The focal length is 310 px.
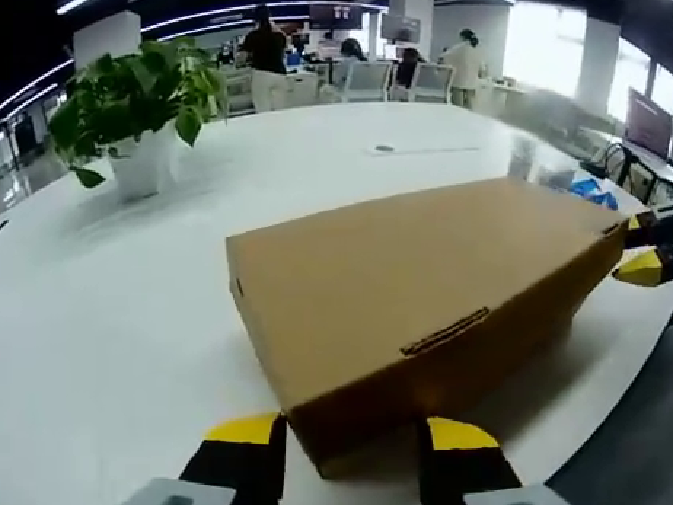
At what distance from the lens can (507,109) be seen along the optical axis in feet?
12.27

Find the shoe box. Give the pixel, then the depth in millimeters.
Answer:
(433, 285), 119 millimeters

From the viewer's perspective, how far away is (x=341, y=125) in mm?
803

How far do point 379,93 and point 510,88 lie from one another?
2.45 metres

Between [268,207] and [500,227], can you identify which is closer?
[500,227]

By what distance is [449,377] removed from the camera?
0.10 meters

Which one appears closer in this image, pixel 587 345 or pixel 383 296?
pixel 383 296

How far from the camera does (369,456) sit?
0.17 metres

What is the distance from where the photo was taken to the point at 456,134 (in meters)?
0.77

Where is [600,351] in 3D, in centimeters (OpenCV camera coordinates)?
(26.6, 9.4, 21.2)

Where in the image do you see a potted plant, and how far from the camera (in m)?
(140, 114), 0.375 m

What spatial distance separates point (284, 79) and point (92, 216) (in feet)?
8.35

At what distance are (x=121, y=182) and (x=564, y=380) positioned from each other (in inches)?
27.92

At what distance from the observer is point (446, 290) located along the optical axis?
11.5 centimetres

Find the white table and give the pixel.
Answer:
(63, 320)

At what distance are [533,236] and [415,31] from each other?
4032mm

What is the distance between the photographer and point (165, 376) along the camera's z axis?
216 millimetres

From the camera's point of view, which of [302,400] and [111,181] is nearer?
[302,400]

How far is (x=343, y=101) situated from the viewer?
2.55 m

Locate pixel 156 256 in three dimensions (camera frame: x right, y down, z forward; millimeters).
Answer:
(-231, 2, 347)
